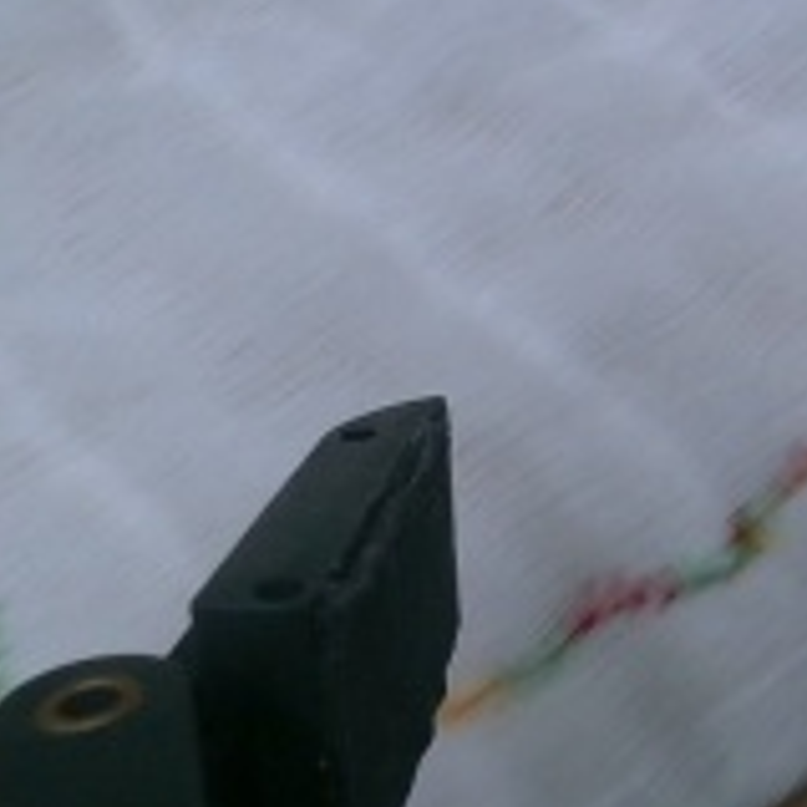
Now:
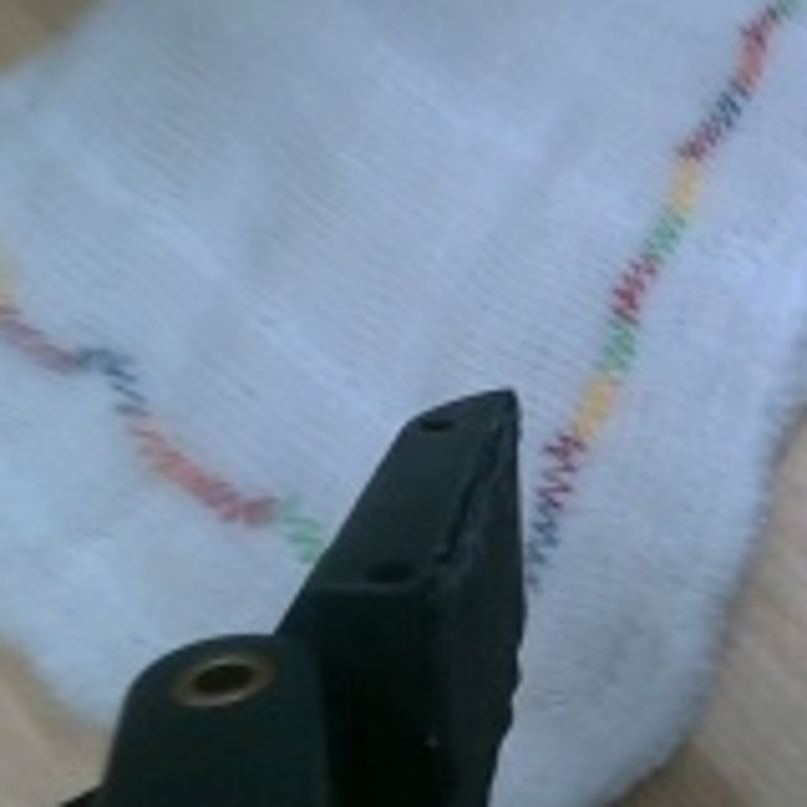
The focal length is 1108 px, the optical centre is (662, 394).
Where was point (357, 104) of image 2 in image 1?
[70, 196]
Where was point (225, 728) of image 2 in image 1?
on the gripper
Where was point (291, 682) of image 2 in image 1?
on the gripper
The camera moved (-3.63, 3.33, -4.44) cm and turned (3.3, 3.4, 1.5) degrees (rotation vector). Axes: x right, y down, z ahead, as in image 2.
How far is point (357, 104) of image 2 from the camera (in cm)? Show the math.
Match in image 1: (70, 196)
Lens distortion: small
Corrected for the turn = (70, 196) rotated by (-3.3, -3.4, -1.5) degrees = (-16, 272)
Parallax in x = -16 - 357 = -373 px
Pixels from centre = -16 - 662 = -678 px
Depth = (focal length * move right - pixels from centre * move ahead) / parallax = (1108 * (-3.63) - (-678) * (-4.44)) / (-373) = (-4022.04 - 3010.32) / (-373) = -7032.36 / (-373) = 18.9 cm
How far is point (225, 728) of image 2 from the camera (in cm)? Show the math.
Match in image 1: it moves with the camera, so can't triangulate
Estimated depth ≈ 6.1 cm
